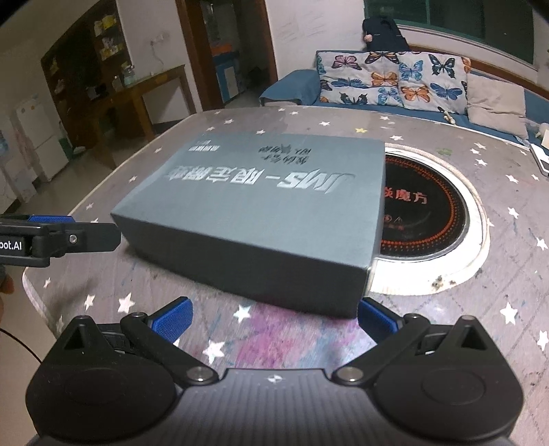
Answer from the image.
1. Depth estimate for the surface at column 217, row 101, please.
97.2 in
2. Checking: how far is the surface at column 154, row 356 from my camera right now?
2.4 in
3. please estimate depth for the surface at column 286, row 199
8.6 in
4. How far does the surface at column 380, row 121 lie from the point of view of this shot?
19.4 in
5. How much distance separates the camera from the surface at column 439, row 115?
51.9 in
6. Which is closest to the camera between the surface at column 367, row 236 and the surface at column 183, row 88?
The surface at column 367, row 236
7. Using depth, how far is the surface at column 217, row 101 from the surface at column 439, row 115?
86.0 in
